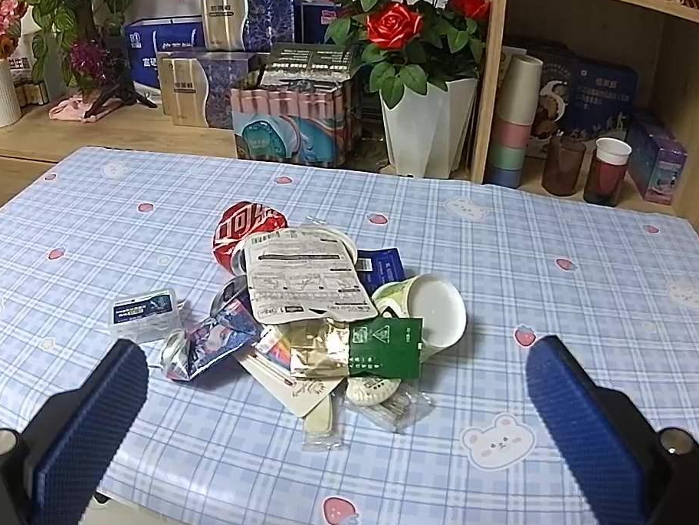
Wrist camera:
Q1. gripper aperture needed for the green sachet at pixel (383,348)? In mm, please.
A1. The green sachet at pixel (383,348): about 62mm.

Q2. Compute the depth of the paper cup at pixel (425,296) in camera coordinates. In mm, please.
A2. The camera is 431mm from the paper cup at pixel (425,296).

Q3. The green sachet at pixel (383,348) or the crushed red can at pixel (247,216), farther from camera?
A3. I'd go with the crushed red can.

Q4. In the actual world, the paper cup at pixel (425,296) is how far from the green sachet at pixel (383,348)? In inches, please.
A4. 2.7in

